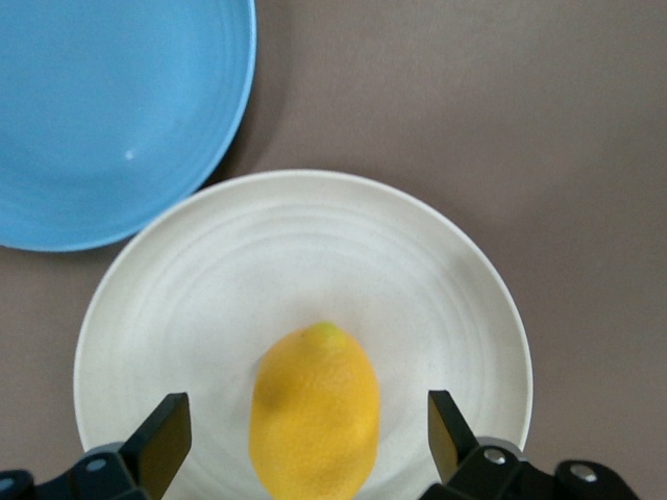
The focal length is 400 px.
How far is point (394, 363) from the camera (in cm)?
21.4
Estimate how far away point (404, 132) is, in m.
0.210
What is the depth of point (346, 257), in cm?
20.7
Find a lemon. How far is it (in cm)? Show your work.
Position in the image: (316, 395)
Endpoints: (251, 410), (378, 410)
Apparent span = 378 - 251 = 127 px
Actual span ≈ 6.0 cm
Depth = focal length · actual span / apparent span = 400 · 6.0 / 127 = 18.9 cm
